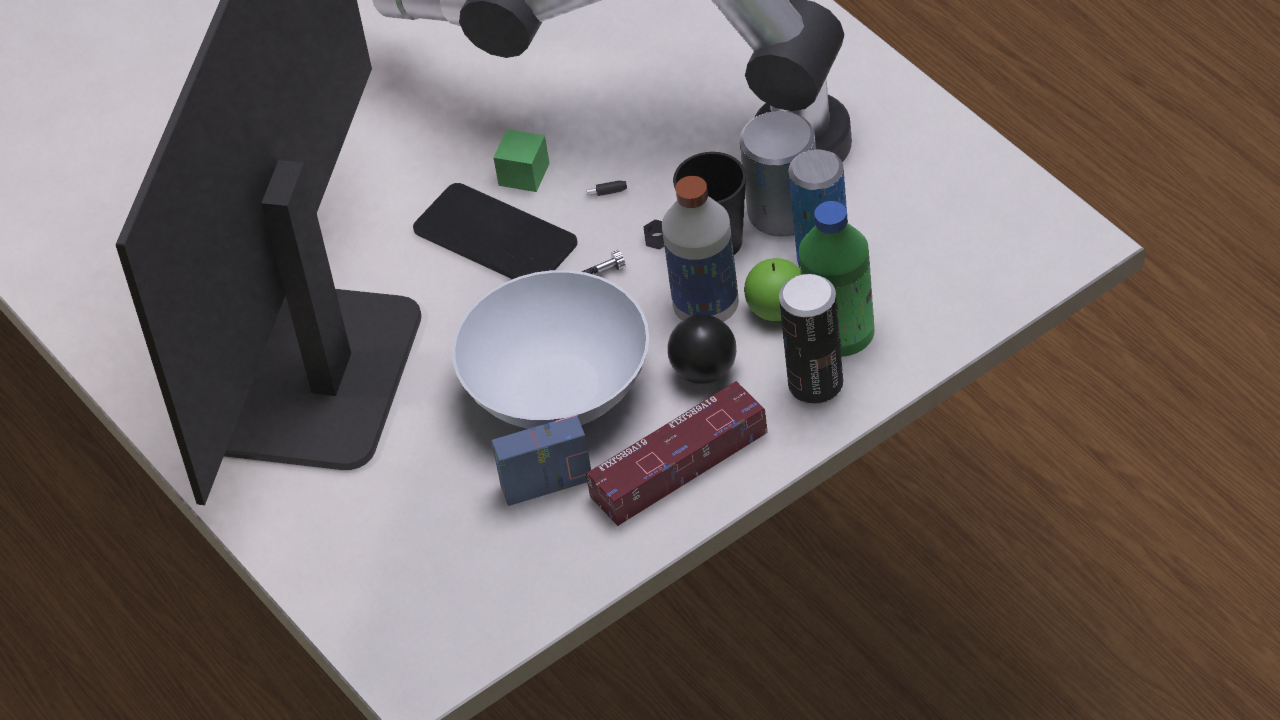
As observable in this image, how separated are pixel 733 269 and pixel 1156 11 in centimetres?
146.6

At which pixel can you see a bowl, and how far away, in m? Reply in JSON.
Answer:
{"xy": [551, 347], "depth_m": 3.423}

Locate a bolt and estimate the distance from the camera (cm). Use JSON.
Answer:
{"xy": [609, 263], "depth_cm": 348.0}

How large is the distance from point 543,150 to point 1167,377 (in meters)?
1.047

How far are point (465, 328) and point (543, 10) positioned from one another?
0.333 metres

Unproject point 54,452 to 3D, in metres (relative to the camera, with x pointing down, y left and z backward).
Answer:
(0.115, 0.729, -4.370)

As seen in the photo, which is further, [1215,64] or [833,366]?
[1215,64]

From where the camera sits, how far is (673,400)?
337.2 cm

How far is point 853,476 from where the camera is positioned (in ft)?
13.841

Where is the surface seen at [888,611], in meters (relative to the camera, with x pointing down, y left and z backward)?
(0.293, -0.289, -4.082)

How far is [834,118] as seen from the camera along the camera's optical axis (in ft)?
11.642

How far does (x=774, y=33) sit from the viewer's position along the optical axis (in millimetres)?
3433

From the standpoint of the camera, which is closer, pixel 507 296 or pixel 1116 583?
pixel 507 296

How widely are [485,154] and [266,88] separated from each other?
46.0 centimetres

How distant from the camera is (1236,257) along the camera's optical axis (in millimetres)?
4386

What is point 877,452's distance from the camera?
4.239 m

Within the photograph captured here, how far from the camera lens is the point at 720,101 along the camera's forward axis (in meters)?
3.630

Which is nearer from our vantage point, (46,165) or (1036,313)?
(1036,313)

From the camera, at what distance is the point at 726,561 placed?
4.154 m
